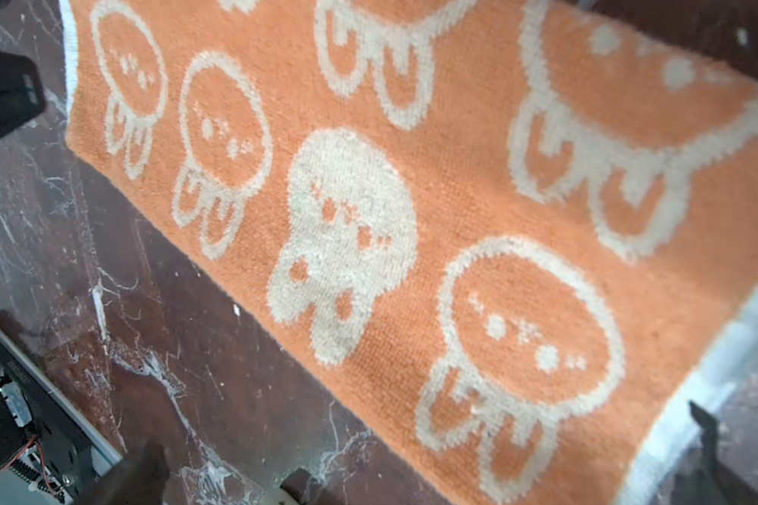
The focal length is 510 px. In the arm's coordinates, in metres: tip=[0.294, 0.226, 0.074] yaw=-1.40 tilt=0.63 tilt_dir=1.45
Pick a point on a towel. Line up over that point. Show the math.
Towel: at (508, 207)
Where the gripper would land: (511, 339)
Offset right in the picture ≈ -0.002 m
Offset up in the picture ≈ 0.034 m
Picture right, in the arm's axes = (cos(yaw), sin(yaw)) = (cos(-1.40), sin(-1.40)) = (0.170, -0.985)
Picture up, in the arm's axes = (-sin(yaw), cos(yaw)) = (0.985, 0.170)
Move = offset right × picture right + offset up × picture up = -0.002 × (0.170, -0.985) + 0.034 × (0.985, 0.170) = (0.033, 0.008) m
Target = tip + move = (0.294, 0.226) + (0.033, 0.008) = (0.327, 0.234) m
Length of the move = √(0.033² + 0.008²) = 0.034 m
Already lined up (within 0.02 m)? 0.034 ≥ 0.02, so no
